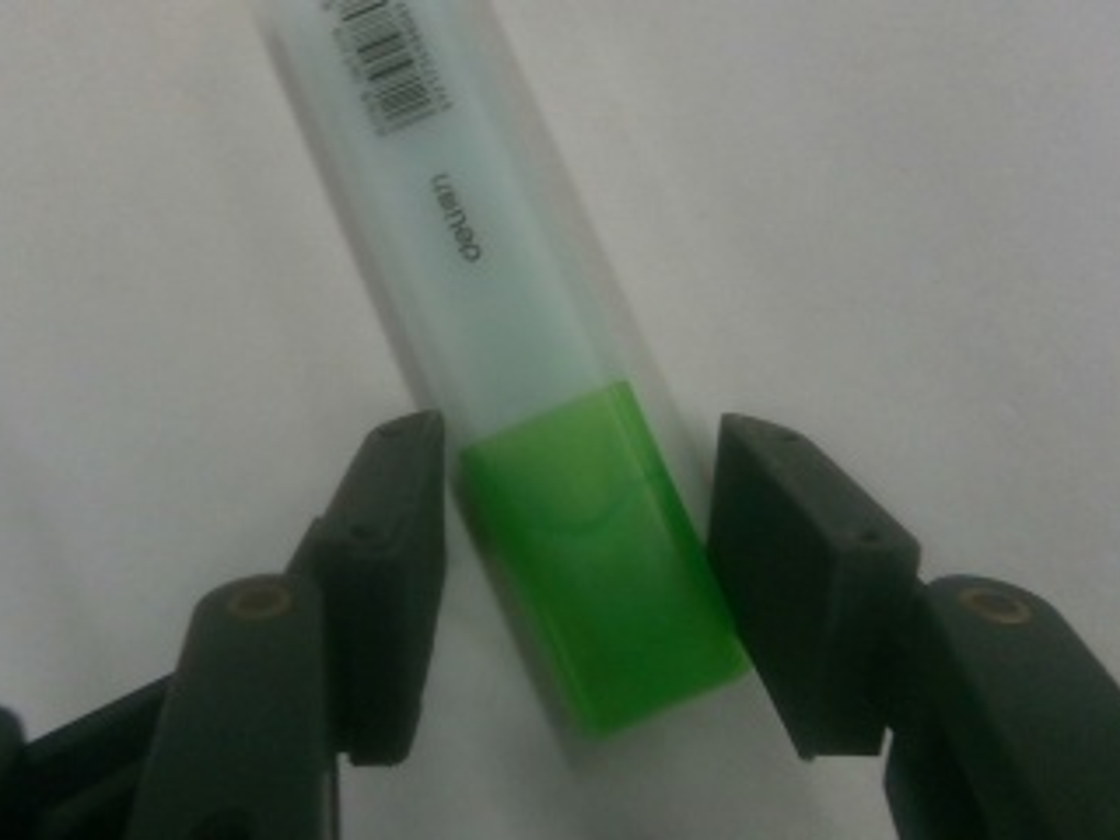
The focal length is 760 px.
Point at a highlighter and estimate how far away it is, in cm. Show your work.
Pixel: (512, 334)
Edge pixels: (407, 381), (613, 295)
Apparent span = sqrt((613 - 407)**2 + (381 - 295)**2) = 223 px
Physical span ~ 3.4 cm
Distance from the camera = focal length * physical span / apparent span = 760 * 3.4 / 223 = 11.6 cm
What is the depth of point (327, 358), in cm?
11.4
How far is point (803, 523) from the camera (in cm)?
7.3
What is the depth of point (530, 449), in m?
0.102
